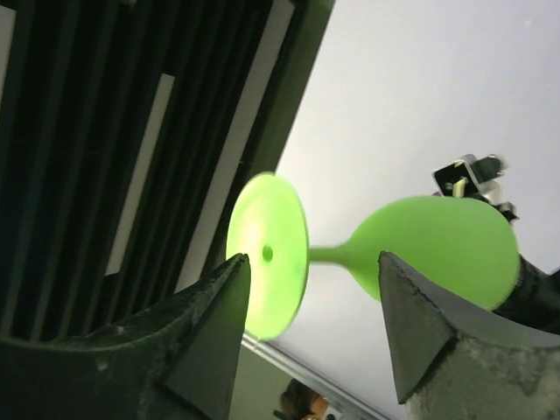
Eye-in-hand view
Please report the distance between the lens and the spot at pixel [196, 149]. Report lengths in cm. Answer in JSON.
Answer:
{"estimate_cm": 227.5}
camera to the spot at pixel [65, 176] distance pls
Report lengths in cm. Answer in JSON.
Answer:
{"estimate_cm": 168.7}
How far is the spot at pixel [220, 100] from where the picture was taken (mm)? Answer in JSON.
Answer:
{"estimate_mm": 2352}
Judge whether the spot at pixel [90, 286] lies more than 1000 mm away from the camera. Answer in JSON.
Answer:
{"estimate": true}
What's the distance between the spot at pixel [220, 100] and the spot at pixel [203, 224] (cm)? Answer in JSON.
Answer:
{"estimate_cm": 88.1}
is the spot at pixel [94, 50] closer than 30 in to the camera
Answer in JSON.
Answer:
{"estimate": false}
